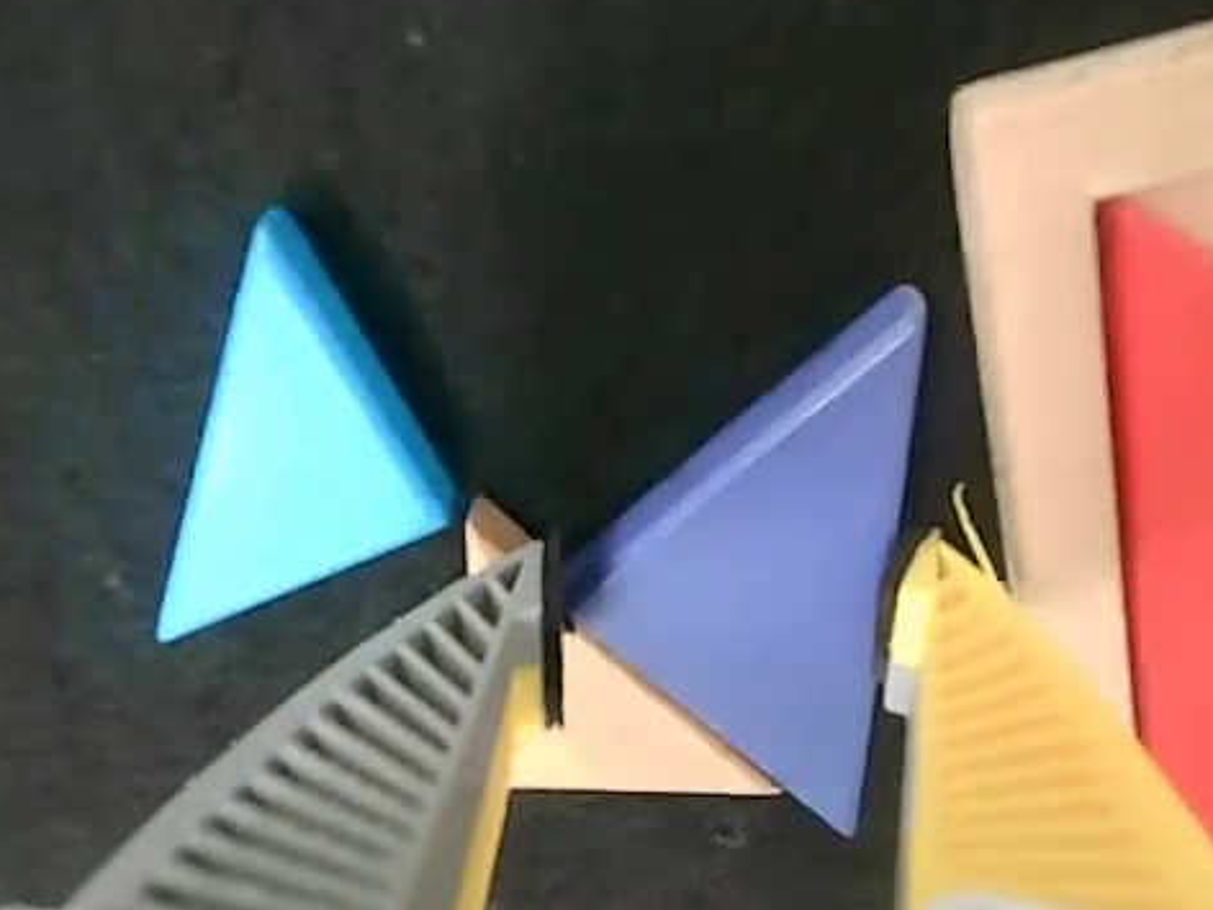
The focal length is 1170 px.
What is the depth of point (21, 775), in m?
0.139
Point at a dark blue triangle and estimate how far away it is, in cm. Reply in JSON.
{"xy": [764, 569], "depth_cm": 11.8}
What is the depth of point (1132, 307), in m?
0.108
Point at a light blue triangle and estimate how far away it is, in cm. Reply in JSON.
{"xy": [299, 438], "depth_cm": 10.9}
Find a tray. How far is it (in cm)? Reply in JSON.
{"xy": [1034, 368], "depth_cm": 11.1}
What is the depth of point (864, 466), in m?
0.114
